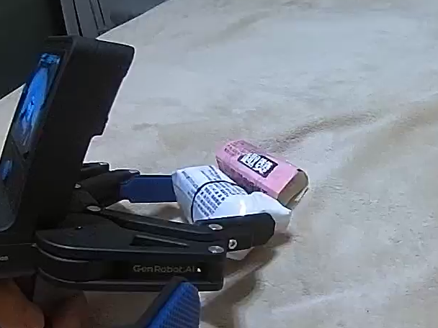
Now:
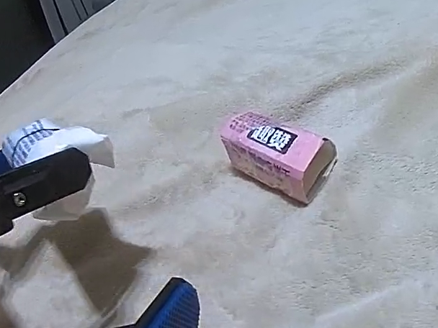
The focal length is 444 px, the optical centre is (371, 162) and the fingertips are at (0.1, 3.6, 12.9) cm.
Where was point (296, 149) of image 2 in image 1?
[275, 174]
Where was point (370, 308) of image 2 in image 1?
[316, 307]
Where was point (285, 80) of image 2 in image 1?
[277, 118]
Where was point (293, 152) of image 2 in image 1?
[273, 176]
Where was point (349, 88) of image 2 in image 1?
[328, 130]
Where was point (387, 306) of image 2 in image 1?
[330, 307]
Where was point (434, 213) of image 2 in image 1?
[379, 239]
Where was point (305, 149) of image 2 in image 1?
[283, 175]
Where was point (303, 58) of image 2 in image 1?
[296, 100]
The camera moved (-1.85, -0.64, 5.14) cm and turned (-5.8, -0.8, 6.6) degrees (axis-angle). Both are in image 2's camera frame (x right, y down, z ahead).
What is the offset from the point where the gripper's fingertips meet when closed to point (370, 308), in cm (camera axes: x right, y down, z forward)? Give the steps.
In image 1: (316, 307)
Lens distortion: small
With the camera's turn undone = (316, 307) rotated by (5.8, 0.8, -6.6) degrees = (338, 263)
Shift in y = 263 - 308 = -45 px
Pixels from centre = 263 - 162 = 101 px
Depth = (focal length × move down - pixels from centre × move ahead) / shift = (444 × (-0.64) - 101 × 5.14) / (-45) = (-284.16 - 519.14) / (-45) = -803.3 / (-45) = 17.9 cm
Right of the camera ≈ 0.0 cm
Down from the camera ≈ 6.1 cm
From the fingertips = (right, down, depth) - fingertips = (0.0, 6.1, 17.9) - (0.1, 3.6, 12.9) = (-0.1, 2.5, 5.0) cm
Between the fingers? no
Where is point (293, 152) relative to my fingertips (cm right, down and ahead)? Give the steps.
In image 1: (273, 176)
Lens distortion: too large to triangulate
Depth by eye ≈ 22.6 cm
Right of the camera = (x - centre x) × depth / focal length = (293 - 371) × 22.6 / 444 = -4.0 cm
Down from the camera = (y - centre y) × depth / focal length = (152 - 162) × 22.6 / 444 = -0.5 cm
From the fingertips = (right, down, depth) - fingertips = (-4.0, -0.5, 22.6) - (0.1, 3.6, 12.9) = (-4.1, -4.1, 9.7) cm
Between the fingers? no
